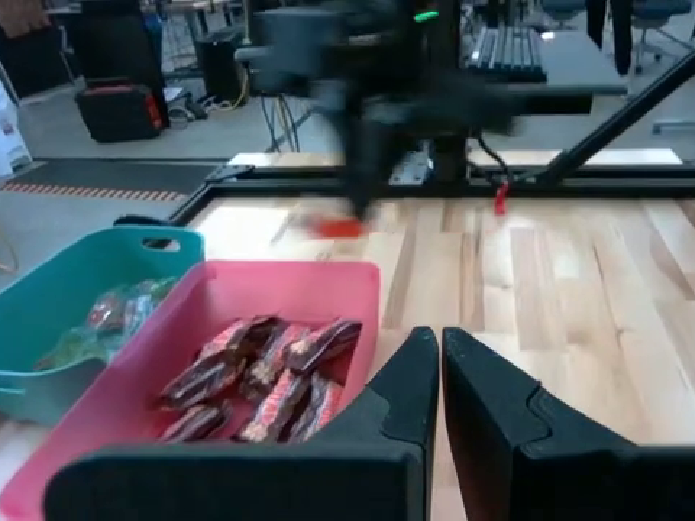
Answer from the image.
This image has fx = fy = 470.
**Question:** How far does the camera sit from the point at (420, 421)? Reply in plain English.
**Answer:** I'd say 0.2 feet.

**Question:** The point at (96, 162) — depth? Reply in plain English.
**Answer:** The camera is 12.5 feet from the point at (96, 162).

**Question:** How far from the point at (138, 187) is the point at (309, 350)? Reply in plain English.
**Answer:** Roughly 10.7 feet.

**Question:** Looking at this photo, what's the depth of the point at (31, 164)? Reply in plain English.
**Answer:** Somewhere near 12.9 feet.

